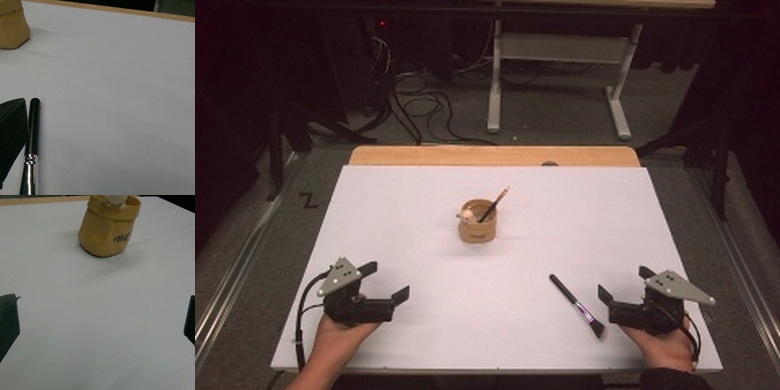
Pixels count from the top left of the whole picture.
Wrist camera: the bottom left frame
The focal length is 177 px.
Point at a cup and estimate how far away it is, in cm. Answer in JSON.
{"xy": [109, 229], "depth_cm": 24.2}
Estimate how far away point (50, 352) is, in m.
0.152
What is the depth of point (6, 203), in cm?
40.7
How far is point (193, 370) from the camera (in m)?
0.162
